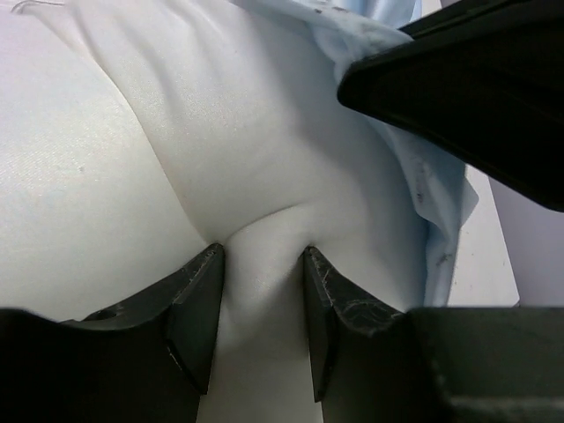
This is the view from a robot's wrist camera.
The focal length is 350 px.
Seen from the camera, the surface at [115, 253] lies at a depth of 4.4 in.
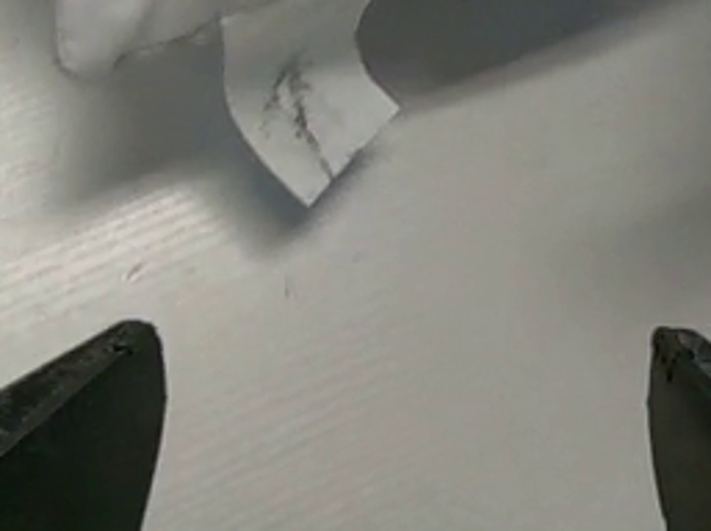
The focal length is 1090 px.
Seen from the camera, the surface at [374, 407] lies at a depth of 14.1 in.
